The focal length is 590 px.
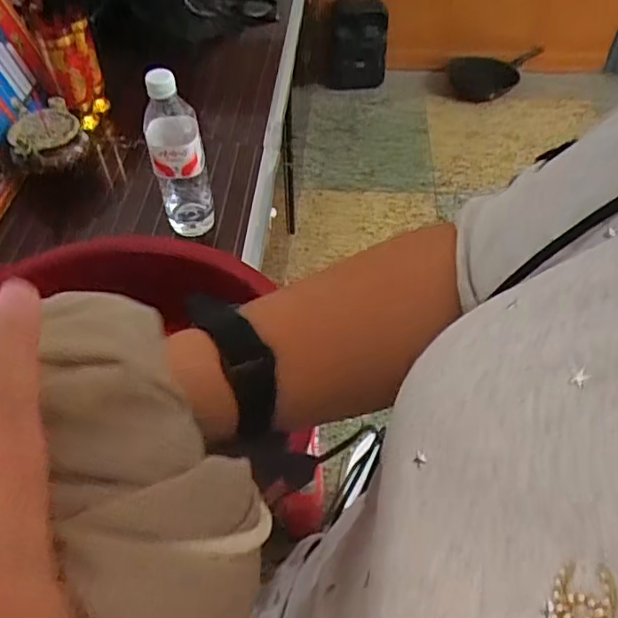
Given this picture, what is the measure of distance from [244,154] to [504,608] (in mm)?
958

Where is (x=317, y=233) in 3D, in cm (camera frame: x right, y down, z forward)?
(3.3, -29.4, 228.4)

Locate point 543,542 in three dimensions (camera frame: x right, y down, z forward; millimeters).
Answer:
(71, 70, 178)

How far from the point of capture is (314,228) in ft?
7.527

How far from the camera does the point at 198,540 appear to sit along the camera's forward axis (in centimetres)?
17.6

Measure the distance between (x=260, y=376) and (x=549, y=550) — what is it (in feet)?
0.564

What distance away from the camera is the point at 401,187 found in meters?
2.468

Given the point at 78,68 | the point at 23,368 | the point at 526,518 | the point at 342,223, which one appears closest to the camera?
the point at 23,368

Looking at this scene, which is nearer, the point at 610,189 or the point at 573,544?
the point at 573,544

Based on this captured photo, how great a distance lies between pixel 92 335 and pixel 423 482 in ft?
0.434

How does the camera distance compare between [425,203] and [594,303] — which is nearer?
[594,303]

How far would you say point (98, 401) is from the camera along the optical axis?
18.6 cm

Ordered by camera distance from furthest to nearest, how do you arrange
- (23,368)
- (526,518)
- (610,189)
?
(610,189), (526,518), (23,368)

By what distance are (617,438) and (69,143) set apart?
90.0cm

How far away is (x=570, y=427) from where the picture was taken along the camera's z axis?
181 mm

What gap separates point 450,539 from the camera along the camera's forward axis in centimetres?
20.3

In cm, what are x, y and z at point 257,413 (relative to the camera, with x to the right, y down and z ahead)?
(-2.8, 5.7, 32.2)

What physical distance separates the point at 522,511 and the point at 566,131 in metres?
2.774

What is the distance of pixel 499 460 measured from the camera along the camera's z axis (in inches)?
7.75

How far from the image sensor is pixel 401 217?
2349 mm

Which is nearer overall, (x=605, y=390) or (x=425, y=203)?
(x=605, y=390)

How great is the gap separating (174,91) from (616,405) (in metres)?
0.650

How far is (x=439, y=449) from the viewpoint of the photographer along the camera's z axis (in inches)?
8.77
